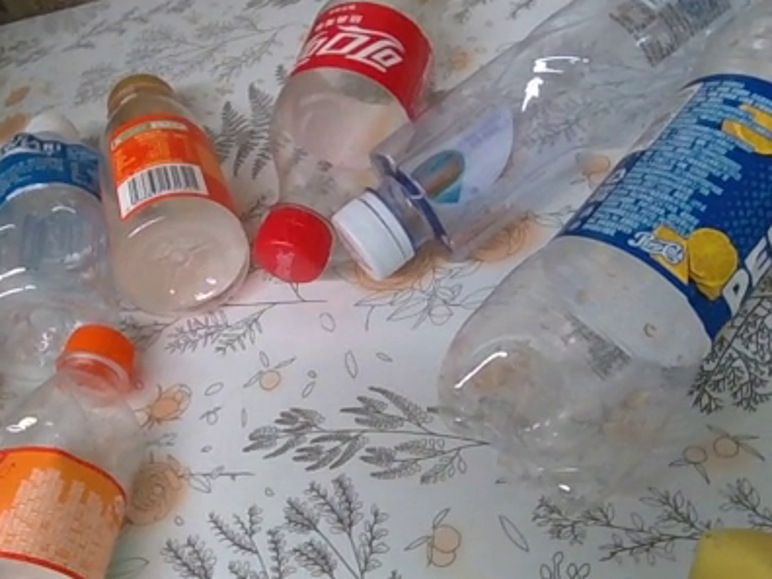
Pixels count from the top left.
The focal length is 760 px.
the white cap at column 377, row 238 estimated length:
3.1 centimetres
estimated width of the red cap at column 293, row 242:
3.0 centimetres
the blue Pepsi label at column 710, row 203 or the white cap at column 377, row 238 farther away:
The white cap
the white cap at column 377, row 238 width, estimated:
2.1 centimetres
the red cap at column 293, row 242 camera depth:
29.7 centimetres
